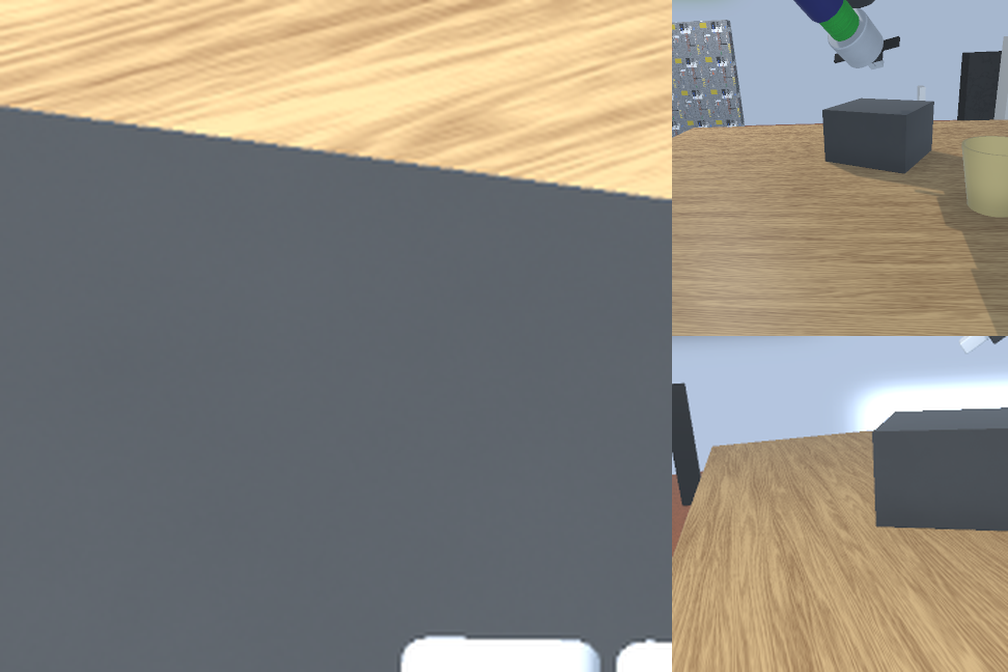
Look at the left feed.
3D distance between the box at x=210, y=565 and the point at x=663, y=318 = 6.0 centimeters
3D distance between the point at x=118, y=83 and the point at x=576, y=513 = 16.7 centimeters
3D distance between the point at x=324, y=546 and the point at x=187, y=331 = 2.9 centimeters
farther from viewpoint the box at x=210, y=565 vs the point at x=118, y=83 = The point at x=118, y=83
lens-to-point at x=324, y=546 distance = 17.0 centimeters
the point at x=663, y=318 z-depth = 18.4 centimeters
